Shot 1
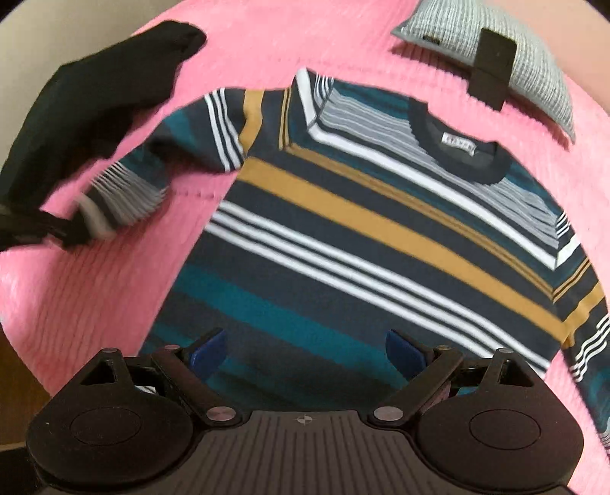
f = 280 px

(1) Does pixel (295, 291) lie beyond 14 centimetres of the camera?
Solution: yes
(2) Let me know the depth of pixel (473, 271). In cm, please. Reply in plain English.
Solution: The camera depth at pixel (473, 271) is 25.3 centimetres.
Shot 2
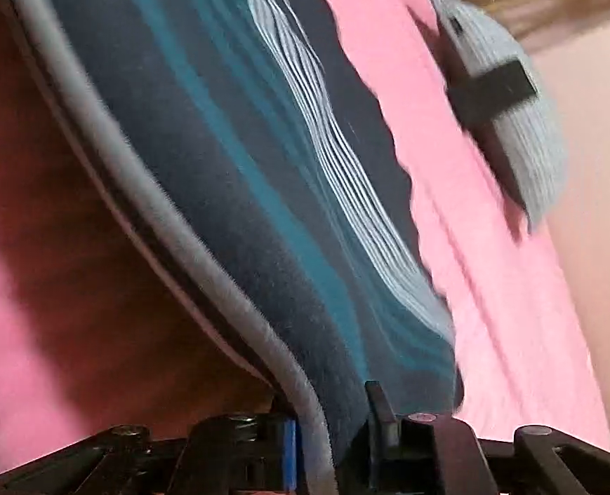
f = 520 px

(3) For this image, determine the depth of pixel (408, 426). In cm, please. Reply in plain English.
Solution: Pixel (408, 426) lies at roughly 9.8 centimetres from the camera.
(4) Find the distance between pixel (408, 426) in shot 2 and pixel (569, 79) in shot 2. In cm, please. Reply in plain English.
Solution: The estimated distance from pixel (569, 79) in shot 2 to pixel (408, 426) in shot 2 is 153.3 centimetres.
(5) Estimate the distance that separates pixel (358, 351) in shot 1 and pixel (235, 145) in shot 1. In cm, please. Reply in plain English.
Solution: Measured point to point, pixel (358, 351) in shot 1 and pixel (235, 145) in shot 1 are 25.2 centimetres apart.
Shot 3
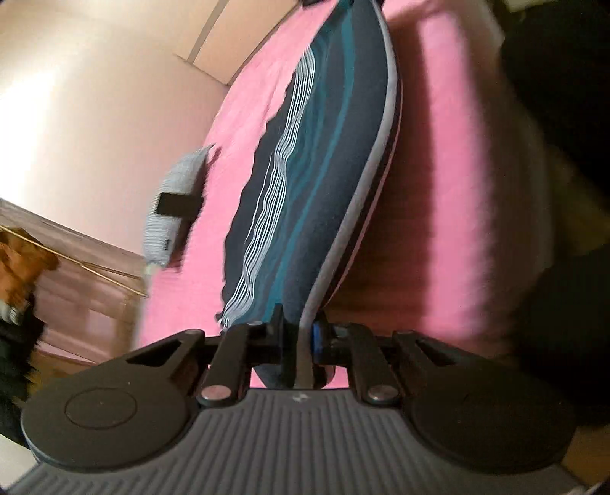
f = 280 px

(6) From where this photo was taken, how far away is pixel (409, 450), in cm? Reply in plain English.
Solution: The camera sees pixel (409, 450) at a depth of 4.3 centimetres.
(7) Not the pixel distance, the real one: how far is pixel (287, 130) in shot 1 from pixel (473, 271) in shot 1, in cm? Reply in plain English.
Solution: The direct distance between pixel (287, 130) in shot 1 and pixel (473, 271) in shot 1 works out to 25.3 centimetres.
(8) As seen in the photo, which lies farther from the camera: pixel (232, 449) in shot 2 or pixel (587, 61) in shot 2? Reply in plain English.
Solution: Checking pixel (232, 449) in shot 2 against pixel (587, 61) in shot 2, the farther from the camera turns out to be pixel (587, 61) in shot 2.
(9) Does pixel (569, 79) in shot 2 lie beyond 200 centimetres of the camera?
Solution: no
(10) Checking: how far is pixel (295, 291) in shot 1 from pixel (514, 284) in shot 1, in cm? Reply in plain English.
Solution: Pixel (295, 291) in shot 1 and pixel (514, 284) in shot 1 are 24.0 centimetres apart.
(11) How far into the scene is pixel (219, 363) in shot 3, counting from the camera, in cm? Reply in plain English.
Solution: Relative to the camera, pixel (219, 363) in shot 3 sits at a depth of 7.6 centimetres.
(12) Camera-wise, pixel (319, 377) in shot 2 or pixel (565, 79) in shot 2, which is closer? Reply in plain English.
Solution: Checking pixel (319, 377) in shot 2 against pixel (565, 79) in shot 2, the one with less depth is pixel (319, 377) in shot 2.
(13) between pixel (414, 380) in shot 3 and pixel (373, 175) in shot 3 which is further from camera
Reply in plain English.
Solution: Out of pixel (414, 380) in shot 3 and pixel (373, 175) in shot 3, the one further from the camera is pixel (373, 175) in shot 3.
